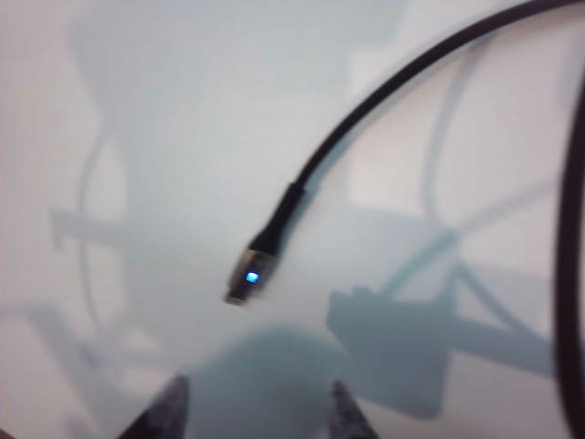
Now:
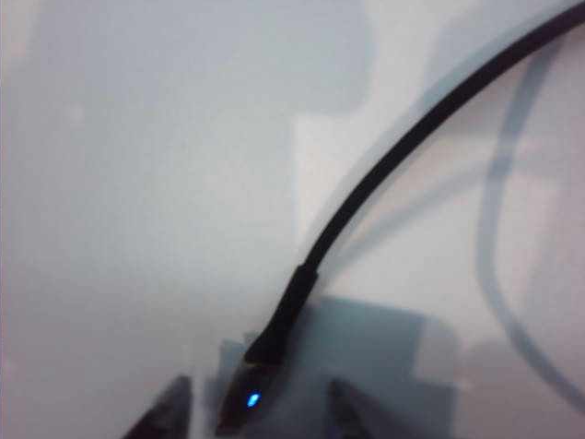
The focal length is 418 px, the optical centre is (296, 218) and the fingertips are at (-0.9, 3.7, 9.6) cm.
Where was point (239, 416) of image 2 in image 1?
[242, 290]
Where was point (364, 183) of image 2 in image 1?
[341, 126]
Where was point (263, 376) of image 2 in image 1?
[261, 261]
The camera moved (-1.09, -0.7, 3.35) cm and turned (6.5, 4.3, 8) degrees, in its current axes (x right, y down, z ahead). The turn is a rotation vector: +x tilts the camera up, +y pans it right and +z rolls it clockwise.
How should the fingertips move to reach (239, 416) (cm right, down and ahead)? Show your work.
Same point in image 1: (242, 290)
Lens distortion: small
With the camera's turn undone = (242, 290) rotated by (-6.5, -4.3, -8) degrees = (222, 350)
Disparity in y = 350 − 416 = -66 px
Pixels from centre = 350 − 218 = 132 px
Depth = (focal length × move down − pixels from centre × move ahead) / disparity = (418 × (-0.7) − 132 × 3.35) / (-66) = (-292.6 − 442.2) / (-66) = -734.8 / (-66) = 11.1 cm
Right of the camera = (x − centre x) × depth / focal length = (239 − 296) × 11.1 / 418 = -1.5 cm
Down from the camera = (y − centre y) × depth / focal length = (416 − 218) × 11.1 / 418 = 5.3 cm
From the fingertips = (right, down, depth) − fingertips = (-1.5, 5.3, 11.1) − (-0.9, 3.7, 9.6) = (-0.6, 1.6, 1.5) cm
Between the fingers? no
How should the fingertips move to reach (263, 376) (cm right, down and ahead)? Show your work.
Same point in image 1: (261, 261)
Lens distortion: small
With the camera's turn undone = (261, 261) rotated by (-6.5, -4.3, -8) degrees = (238, 317)
Disparity in y = 317 − 376 = -59 px
Pixels from centre = 317 − 218 = 99 px
Depth = (focal length × move down − pixels from centre × move ahead) / disparity = (418 × (-0.7) − 99 × 3.35) / (-59) = (-292.6 − 331.65) / (-59) = -624.25 / (-59) = 10.6 cm
Right of the camera = (x − centre x) × depth / focal length = (263 − 296) × 10.6 / 418 = -0.8 cm
Down from the camera = (y − centre y) × depth / focal length = (376 − 218) × 10.6 / 418 = 4.0 cm
From the fingertips = (right, down, depth) − fingertips = (-0.8, 4.0, 10.6) − (-0.9, 3.7, 9.6) = (0.1, 0.3, 1.0) cm
Between the fingers? maybe
